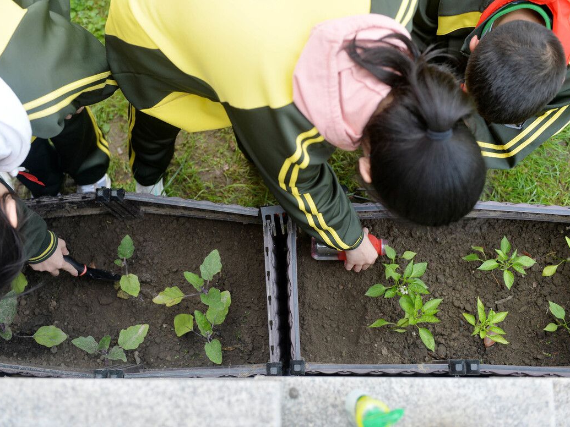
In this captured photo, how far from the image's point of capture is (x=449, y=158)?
747mm

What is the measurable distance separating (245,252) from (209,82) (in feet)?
2.38

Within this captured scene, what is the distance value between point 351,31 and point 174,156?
4.40 feet

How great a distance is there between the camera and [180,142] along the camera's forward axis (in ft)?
6.42

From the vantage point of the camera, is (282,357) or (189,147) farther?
(189,147)

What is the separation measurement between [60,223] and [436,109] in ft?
4.24

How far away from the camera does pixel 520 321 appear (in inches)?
58.5

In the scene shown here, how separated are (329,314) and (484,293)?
53 centimetres

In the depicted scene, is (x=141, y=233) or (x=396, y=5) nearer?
(x=396, y=5)

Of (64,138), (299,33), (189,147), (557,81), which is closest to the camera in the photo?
(299,33)

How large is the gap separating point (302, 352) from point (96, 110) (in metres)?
1.41

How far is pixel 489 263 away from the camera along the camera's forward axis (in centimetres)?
137

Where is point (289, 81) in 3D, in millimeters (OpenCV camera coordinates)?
(8, -241, 811)

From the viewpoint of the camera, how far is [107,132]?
6.50ft

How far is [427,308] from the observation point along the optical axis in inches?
52.0

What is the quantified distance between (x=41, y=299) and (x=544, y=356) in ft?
5.46

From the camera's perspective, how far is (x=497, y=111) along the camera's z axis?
1.17 m

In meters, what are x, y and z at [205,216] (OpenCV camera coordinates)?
(-0.27, 0.01, 1.49)

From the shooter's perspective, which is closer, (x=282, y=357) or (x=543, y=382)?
(x=543, y=382)

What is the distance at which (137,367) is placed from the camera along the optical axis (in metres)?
1.37

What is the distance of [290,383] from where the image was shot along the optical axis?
0.82 metres

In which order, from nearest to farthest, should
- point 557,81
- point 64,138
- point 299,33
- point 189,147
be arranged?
point 299,33, point 557,81, point 64,138, point 189,147

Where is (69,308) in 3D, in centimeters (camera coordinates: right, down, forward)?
(-73, 32, 147)
